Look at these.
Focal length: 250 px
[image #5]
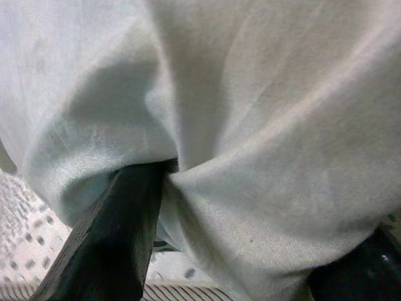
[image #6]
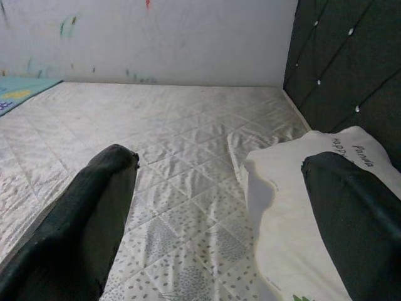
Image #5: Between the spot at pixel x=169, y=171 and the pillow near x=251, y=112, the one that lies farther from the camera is the spot at pixel x=169, y=171.
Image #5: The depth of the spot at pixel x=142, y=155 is 7.6 cm.
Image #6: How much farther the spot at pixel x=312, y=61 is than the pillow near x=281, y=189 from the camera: 46.2 cm.
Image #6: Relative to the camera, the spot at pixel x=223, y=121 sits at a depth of 99.4 cm.
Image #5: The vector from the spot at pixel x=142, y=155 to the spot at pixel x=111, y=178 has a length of 1.3 cm.
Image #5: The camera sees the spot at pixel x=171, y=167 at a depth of 8.0 cm.
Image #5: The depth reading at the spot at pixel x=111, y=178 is 7.9 cm.
